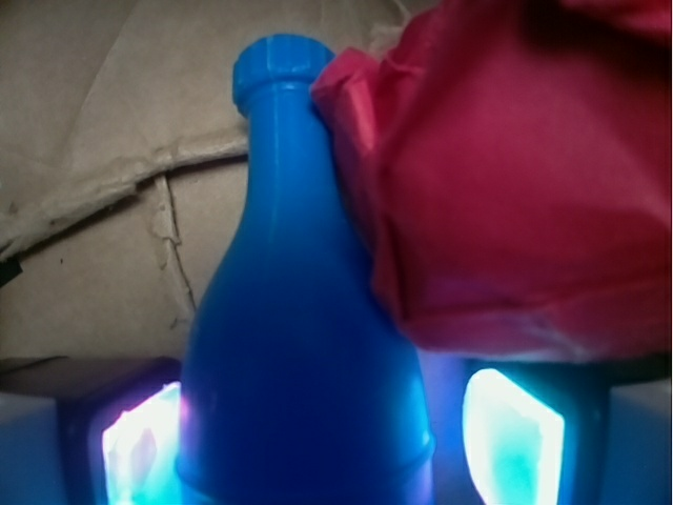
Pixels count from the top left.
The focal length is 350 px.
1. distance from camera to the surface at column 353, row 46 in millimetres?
about 60 mm
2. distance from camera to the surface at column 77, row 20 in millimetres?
about 63 mm
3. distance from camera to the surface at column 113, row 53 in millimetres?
about 62 mm
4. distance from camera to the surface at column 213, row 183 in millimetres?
about 59 mm
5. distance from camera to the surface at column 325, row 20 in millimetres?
about 61 mm
